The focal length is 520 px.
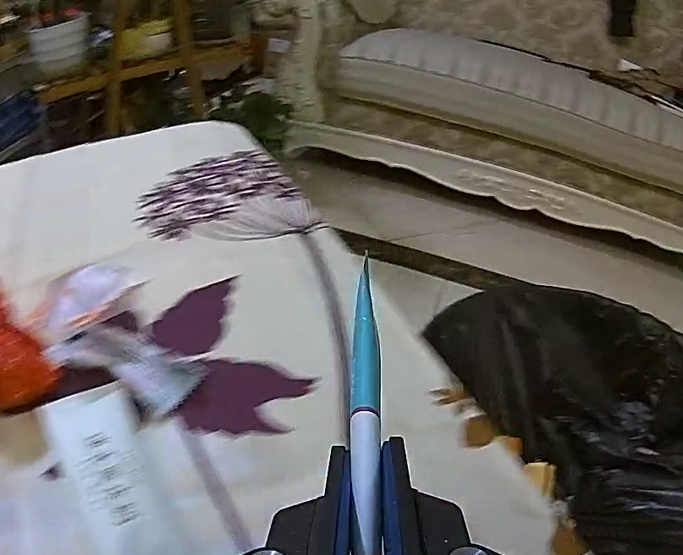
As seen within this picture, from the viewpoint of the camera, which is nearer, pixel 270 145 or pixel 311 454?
pixel 311 454

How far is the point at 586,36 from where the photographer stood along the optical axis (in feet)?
5.53

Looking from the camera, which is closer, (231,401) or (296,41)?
(231,401)

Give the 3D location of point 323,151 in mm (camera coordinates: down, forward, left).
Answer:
(-460, 1863, 67)

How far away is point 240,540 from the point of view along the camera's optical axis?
154mm

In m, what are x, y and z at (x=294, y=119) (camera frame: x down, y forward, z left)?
(-0.517, 1.640, 0.156)

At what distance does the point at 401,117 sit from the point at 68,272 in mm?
1401

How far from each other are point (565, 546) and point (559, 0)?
6.759 feet

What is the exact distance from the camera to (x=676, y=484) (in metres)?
0.29

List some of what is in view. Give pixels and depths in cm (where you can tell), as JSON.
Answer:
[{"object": "plant stand", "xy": [140, 35], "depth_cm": 107.3}, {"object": "bin", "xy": [614, 409]}, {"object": "cream sofa", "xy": [529, 85], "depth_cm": 136.2}, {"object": "white carton", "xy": [101, 467], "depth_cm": 15.9}, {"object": "crumpled pale wrapper", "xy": [106, 314], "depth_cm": 20.6}, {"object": "flat teal-and-white packet", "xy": [363, 348], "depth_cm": 14.4}]

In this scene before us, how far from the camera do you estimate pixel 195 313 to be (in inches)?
9.49

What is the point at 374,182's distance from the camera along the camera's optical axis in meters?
1.72

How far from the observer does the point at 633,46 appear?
1.63m

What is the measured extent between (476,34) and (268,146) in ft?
3.28

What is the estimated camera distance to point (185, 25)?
1115 millimetres

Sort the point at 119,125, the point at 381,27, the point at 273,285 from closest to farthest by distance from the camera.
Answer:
the point at 273,285 < the point at 119,125 < the point at 381,27

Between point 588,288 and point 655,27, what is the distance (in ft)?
3.78

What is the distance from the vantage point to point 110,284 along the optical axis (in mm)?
213
